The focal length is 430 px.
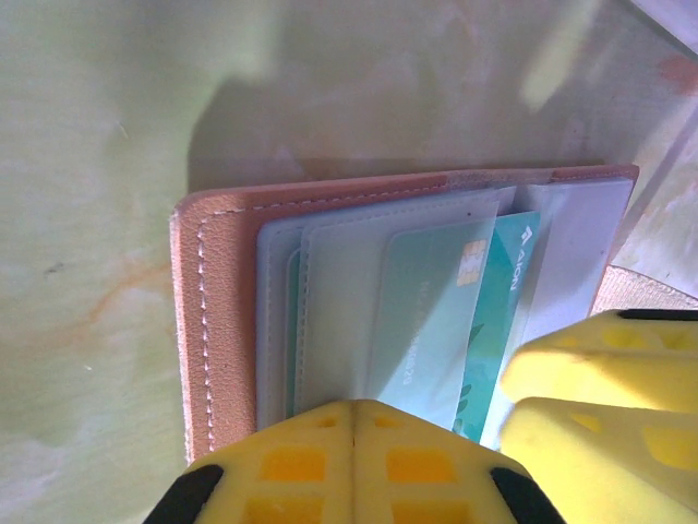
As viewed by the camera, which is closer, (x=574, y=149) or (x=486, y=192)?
(x=486, y=192)

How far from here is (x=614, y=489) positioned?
75mm

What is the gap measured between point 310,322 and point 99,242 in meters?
0.037

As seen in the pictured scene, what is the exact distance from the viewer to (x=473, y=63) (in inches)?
3.58

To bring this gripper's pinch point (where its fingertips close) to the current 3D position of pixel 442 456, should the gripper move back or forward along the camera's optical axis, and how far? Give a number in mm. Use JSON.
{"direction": "back", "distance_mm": 26}

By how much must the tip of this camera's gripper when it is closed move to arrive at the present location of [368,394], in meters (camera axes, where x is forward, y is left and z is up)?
(0.002, -0.003, 0.000)

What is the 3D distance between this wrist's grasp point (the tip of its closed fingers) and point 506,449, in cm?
3.6

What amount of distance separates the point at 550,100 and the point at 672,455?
0.086m

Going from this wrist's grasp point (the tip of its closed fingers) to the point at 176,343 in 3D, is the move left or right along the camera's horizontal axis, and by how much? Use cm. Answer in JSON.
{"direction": "left", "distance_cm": 3.0}

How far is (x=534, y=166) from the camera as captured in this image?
0.121m

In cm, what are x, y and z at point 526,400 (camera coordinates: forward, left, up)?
(9.4, -3.9, -3.0)

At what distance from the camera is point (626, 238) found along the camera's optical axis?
0.622 feet

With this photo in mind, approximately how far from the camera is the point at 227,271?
0.226 feet

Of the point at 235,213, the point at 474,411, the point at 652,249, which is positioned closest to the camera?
the point at 235,213

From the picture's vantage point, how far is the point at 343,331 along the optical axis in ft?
0.279

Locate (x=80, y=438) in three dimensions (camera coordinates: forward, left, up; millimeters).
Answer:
(68, 43, -28)

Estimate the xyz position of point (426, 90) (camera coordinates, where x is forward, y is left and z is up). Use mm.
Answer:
(86, -16, 34)

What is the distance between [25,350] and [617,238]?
0.204m

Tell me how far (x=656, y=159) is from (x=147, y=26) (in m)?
0.197

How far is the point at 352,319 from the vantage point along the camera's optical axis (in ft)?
0.279

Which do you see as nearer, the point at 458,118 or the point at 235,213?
the point at 235,213

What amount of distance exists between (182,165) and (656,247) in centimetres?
24.5

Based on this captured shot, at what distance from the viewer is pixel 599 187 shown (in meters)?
0.133

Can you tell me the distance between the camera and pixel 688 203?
23.0cm

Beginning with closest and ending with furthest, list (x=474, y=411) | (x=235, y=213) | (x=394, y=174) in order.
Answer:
(x=235, y=213) → (x=394, y=174) → (x=474, y=411)

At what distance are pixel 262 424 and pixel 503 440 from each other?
5.4 cm
